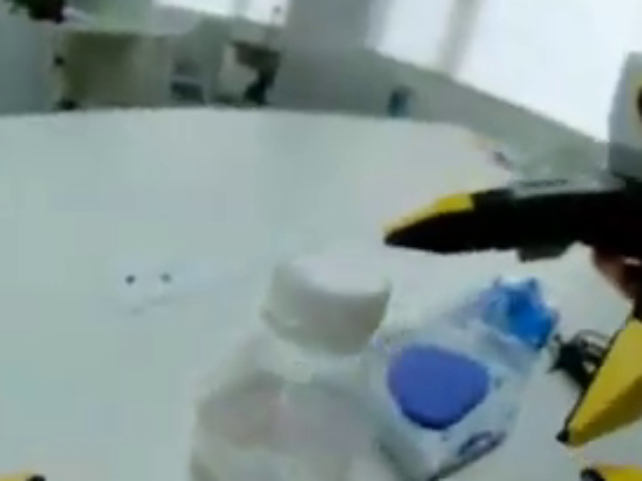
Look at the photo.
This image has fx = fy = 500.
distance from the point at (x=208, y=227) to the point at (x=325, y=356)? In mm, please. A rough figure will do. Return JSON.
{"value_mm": 438}
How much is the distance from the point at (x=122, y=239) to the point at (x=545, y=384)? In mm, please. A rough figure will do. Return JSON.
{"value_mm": 444}
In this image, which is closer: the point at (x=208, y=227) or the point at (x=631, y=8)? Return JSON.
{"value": "point at (x=208, y=227)"}
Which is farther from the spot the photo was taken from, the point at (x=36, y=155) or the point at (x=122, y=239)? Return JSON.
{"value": "point at (x=36, y=155)"}
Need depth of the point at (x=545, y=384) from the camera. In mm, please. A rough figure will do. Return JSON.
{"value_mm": 436}
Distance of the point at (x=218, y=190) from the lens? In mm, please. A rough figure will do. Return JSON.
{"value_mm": 658}
